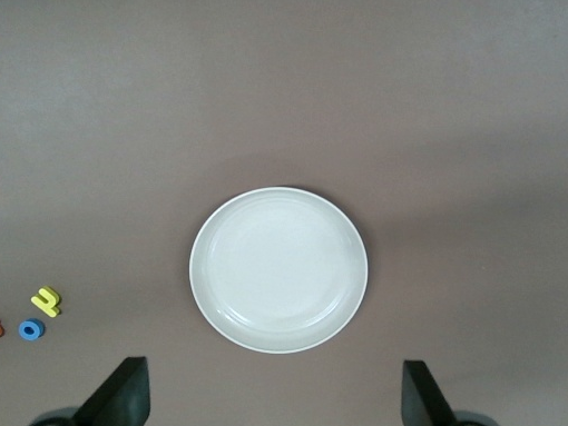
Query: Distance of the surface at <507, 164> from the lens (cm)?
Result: 46.9
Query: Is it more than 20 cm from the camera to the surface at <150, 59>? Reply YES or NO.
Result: YES
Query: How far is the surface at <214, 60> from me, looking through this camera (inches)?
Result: 17.8
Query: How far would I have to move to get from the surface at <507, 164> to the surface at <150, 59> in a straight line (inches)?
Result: 15.9
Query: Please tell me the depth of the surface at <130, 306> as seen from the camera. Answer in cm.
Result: 52.3
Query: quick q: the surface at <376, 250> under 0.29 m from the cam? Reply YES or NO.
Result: NO
